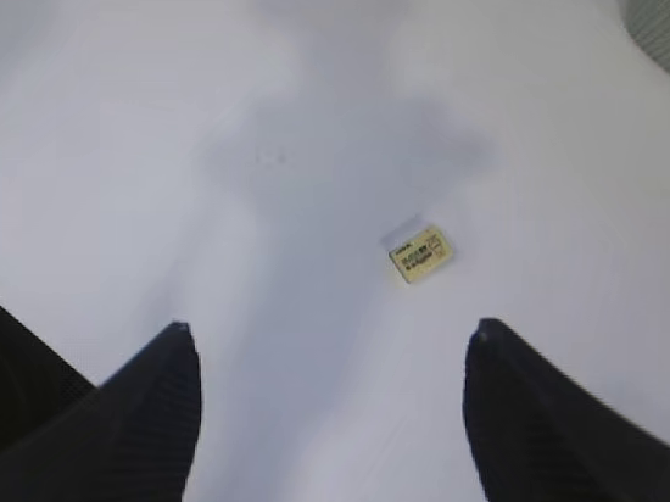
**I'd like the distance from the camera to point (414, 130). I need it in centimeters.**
Roughly 37.1 cm.

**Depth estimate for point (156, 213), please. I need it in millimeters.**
I'd estimate 359 mm.

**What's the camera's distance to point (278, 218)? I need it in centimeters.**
The depth is 36.2 cm.

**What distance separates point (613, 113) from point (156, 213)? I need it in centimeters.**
~29.2 cm

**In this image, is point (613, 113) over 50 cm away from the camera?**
No.

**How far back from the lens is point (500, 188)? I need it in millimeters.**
369 mm or so.

